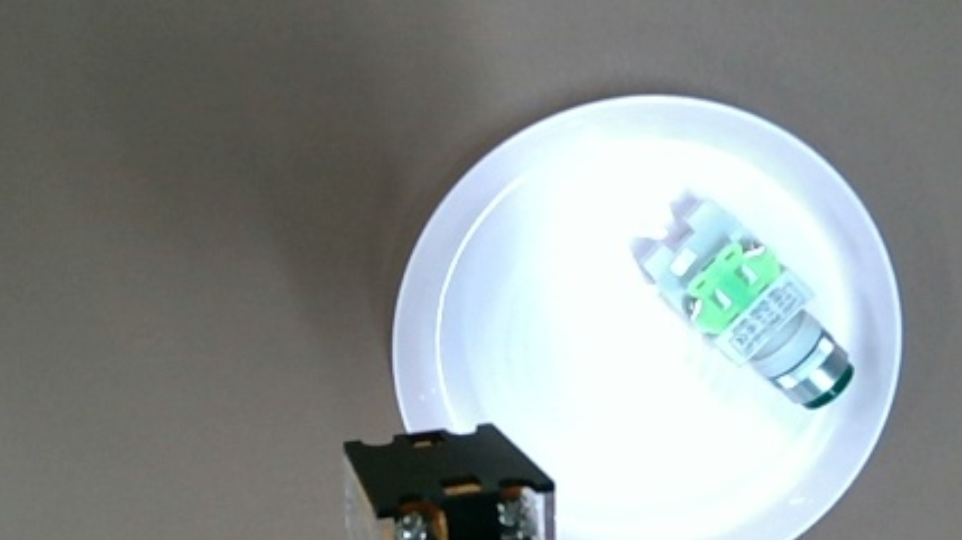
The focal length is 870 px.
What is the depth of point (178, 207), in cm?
32.1
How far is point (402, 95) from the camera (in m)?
0.311
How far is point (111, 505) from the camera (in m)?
0.347
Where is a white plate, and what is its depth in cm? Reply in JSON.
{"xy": [534, 330], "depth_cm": 32.7}
